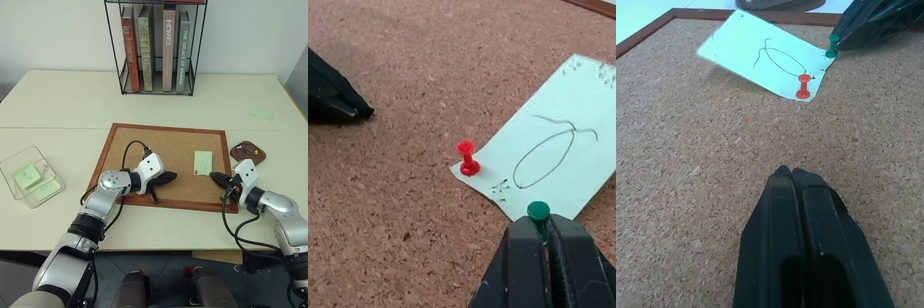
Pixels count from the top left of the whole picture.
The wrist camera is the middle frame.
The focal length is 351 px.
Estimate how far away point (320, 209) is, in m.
0.121
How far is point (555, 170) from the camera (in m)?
0.126
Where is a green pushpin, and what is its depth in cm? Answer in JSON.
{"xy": [538, 211], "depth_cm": 10.4}
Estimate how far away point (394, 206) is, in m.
0.122
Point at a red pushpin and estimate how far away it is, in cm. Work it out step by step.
Location: (469, 168)
Edge pixels: (466, 140), (471, 176)
Apparent size = sqrt((471 - 466)^2 + (176 - 140)^2) = 36 px
Real size: about 1.4 cm
Distance from the camera = focal length * real size / apparent size = 351 * 1.4 / 36 = 13.6 cm
